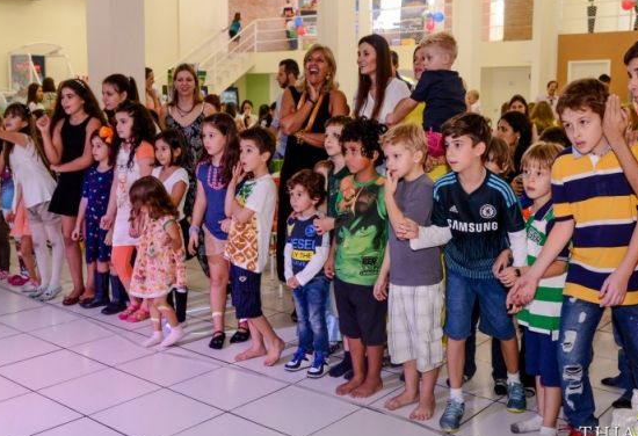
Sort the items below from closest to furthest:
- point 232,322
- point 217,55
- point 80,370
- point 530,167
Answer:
point 530,167 < point 80,370 < point 232,322 < point 217,55

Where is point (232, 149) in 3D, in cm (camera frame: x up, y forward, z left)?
(39, 387, 48)

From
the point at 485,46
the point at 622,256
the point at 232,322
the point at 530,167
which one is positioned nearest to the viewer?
the point at 622,256

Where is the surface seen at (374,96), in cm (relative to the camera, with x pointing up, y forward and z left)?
(69, 394, -31)

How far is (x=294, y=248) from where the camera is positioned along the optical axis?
3467mm

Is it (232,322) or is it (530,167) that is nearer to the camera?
(530,167)

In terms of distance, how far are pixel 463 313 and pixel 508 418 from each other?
51cm

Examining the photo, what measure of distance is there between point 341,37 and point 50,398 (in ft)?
21.8

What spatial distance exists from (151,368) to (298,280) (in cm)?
92

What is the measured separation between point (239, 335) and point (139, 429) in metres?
1.17

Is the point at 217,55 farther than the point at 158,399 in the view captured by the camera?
Yes

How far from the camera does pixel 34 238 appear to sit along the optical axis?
16.2 feet

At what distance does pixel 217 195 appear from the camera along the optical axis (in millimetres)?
3917

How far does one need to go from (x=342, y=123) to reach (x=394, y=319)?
0.96 meters

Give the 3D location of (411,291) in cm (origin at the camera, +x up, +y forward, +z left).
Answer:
(-31, 295, -39)

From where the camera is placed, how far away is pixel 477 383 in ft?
11.3

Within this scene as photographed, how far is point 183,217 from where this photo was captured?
4.54 metres

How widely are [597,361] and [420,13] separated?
18601mm

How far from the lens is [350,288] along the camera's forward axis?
322 cm

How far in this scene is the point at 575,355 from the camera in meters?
2.50

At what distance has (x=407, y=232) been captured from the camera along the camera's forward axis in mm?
2855

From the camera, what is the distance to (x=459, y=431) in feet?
9.43

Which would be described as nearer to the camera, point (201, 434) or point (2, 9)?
point (201, 434)
